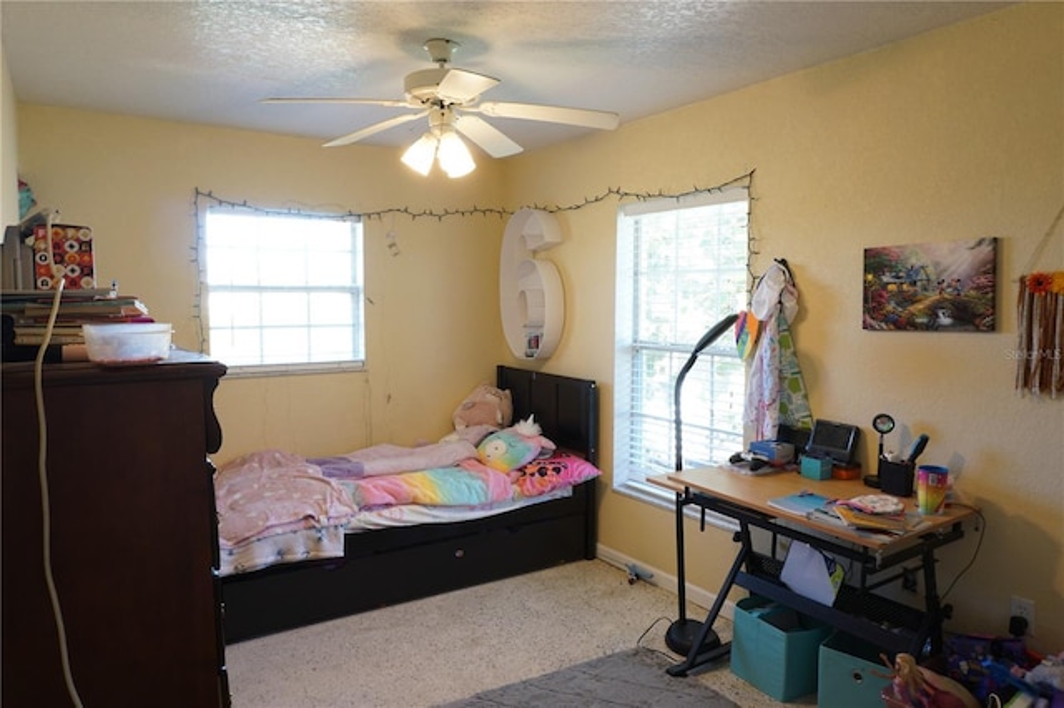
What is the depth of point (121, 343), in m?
1.324
